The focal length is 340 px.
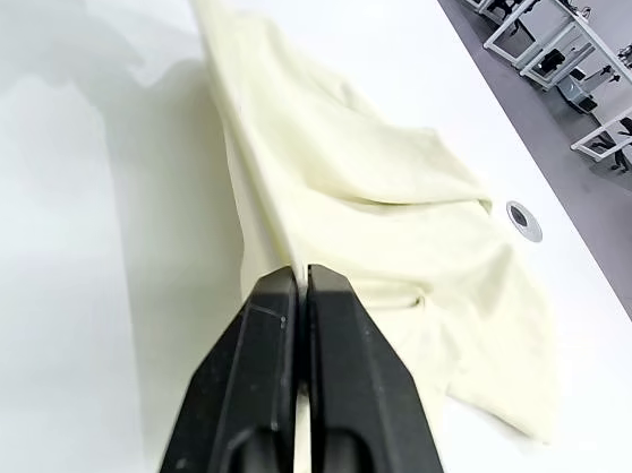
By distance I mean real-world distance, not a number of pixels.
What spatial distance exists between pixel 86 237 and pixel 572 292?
46.6 centimetres

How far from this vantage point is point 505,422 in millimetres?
238

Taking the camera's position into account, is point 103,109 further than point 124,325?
Yes

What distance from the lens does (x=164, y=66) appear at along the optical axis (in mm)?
255

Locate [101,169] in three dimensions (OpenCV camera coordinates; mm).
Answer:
(-117, -37, 187)

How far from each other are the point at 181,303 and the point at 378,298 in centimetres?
12.1

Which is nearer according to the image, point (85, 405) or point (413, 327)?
point (85, 405)

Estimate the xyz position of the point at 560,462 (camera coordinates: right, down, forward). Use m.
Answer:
(0.177, 0.164, 0.246)

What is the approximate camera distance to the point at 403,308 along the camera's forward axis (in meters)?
0.23

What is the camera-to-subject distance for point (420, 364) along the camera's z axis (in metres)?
0.22

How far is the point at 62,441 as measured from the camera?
121 millimetres

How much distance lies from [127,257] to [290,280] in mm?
123

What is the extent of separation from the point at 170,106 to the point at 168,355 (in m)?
0.17

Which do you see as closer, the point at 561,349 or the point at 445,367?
the point at 445,367

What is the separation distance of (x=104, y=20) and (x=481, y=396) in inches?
14.72

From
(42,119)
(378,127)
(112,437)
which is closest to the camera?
(112,437)

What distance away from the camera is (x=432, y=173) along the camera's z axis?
333mm

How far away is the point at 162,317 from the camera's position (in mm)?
164

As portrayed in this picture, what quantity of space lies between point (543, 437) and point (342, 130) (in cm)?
27.8

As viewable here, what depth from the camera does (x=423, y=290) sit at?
245mm

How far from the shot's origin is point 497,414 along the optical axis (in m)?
0.23

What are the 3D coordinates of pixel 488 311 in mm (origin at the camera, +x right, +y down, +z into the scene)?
(137, 60, 276)

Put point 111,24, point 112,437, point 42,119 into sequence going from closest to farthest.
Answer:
point 112,437 → point 42,119 → point 111,24
